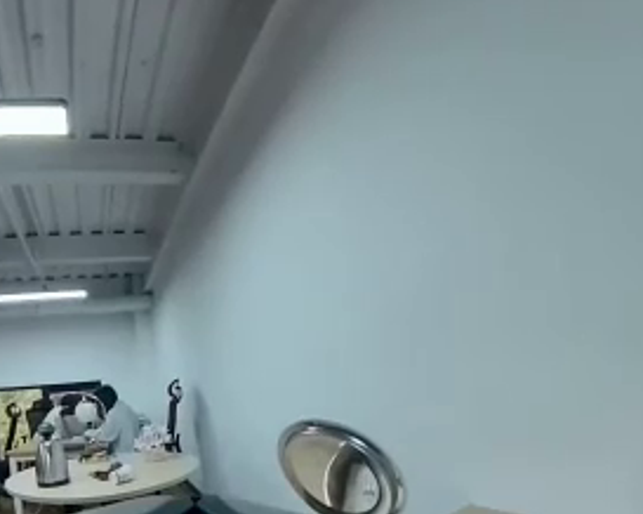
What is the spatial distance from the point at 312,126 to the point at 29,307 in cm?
426.6

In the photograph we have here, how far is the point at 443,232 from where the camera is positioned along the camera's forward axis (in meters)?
1.009

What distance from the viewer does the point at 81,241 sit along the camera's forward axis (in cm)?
340.6

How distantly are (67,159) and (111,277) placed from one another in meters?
2.591

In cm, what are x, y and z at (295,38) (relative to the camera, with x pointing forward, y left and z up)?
(153.6, 6.3, 96.2)

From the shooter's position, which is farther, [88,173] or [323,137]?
[88,173]

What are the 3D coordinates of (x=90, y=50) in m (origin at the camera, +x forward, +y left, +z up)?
(1.622, 1.163, 1.224)

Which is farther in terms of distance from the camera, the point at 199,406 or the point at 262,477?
the point at 199,406

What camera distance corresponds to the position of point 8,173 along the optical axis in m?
1.765

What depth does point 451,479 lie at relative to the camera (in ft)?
2.972

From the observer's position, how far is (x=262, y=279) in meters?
1.853

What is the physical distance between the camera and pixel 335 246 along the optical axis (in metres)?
1.388

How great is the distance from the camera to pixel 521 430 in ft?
2.556

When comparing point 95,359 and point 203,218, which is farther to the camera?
point 95,359

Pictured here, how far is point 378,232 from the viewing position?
1209 mm

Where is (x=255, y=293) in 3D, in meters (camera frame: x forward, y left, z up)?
(1.922, 0.350, -0.194)

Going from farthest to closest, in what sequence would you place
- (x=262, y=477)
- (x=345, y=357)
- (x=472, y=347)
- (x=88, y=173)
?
(x=88, y=173) → (x=262, y=477) → (x=345, y=357) → (x=472, y=347)

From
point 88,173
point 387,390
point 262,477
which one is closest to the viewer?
point 387,390

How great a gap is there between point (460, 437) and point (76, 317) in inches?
186.85

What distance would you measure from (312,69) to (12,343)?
15.341ft

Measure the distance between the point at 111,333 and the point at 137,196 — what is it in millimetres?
2211

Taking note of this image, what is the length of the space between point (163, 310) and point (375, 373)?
10.828 ft

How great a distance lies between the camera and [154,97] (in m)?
2.124
